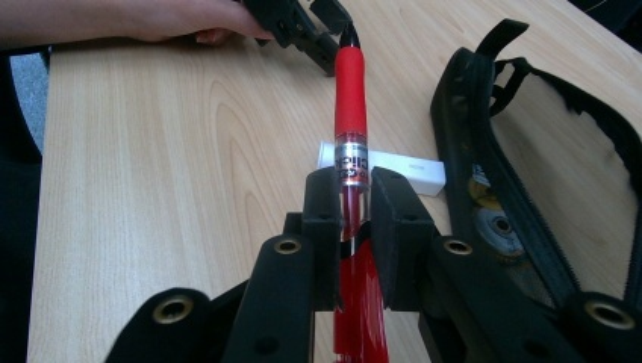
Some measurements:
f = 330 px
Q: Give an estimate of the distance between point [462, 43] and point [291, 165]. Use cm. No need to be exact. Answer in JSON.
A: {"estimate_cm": 25}
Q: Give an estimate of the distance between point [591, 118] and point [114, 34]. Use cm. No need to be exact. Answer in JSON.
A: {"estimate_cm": 36}
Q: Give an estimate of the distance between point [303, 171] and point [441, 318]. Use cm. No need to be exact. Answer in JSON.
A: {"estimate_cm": 18}
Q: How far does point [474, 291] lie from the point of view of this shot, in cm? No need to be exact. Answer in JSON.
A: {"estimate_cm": 6}
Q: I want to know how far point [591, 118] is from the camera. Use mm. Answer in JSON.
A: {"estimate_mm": 196}
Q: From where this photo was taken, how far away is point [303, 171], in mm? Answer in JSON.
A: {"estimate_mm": 240}
